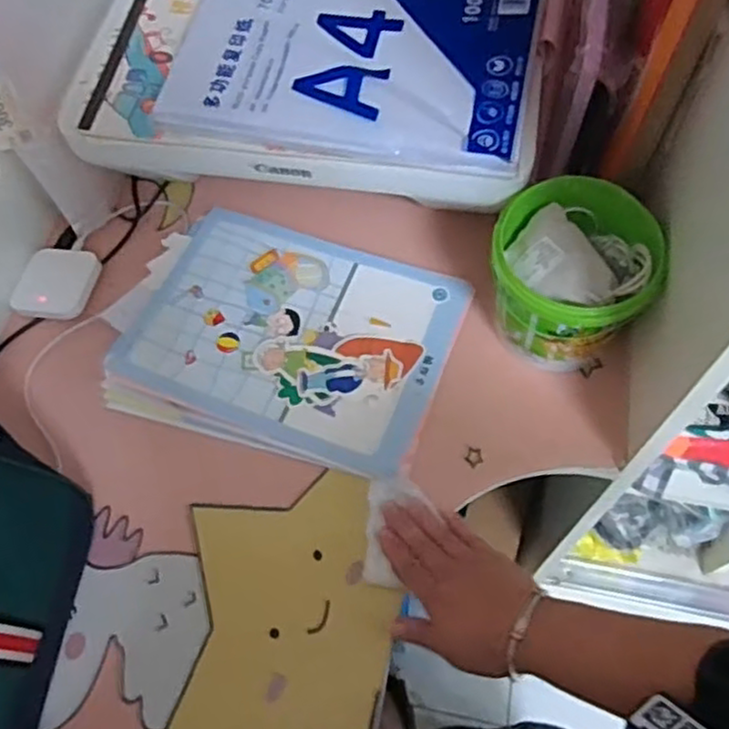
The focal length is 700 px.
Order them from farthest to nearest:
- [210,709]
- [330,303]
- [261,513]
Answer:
1. [330,303]
2. [261,513]
3. [210,709]

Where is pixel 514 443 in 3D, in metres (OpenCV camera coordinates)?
(0.132, 0.070, 0.621)

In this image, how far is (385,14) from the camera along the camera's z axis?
0.63m

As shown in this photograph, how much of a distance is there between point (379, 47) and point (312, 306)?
238 mm

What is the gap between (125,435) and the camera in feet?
2.10

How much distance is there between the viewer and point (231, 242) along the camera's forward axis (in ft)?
2.35

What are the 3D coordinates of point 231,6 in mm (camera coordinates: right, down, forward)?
(-120, -324, 636)

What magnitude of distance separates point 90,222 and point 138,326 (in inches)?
5.85

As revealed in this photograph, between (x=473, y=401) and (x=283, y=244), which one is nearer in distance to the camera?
(x=473, y=401)

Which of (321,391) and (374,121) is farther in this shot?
(321,391)

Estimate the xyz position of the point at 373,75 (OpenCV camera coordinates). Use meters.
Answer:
(0.007, -0.243, 0.591)

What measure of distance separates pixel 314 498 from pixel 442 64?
385 millimetres

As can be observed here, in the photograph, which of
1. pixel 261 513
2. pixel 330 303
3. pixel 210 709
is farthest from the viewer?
pixel 330 303

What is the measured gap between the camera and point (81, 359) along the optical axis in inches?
26.13

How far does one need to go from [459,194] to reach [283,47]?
0.663 feet

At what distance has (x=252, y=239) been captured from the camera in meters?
0.72

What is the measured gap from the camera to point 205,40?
62.1 cm

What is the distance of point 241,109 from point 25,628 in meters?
0.43

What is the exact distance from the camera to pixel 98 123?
61.4 centimetres

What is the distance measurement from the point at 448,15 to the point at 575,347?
0.31m

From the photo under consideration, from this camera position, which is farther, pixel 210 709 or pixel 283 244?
pixel 283 244

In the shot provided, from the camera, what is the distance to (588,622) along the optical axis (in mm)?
460

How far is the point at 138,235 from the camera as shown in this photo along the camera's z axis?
2.447 ft
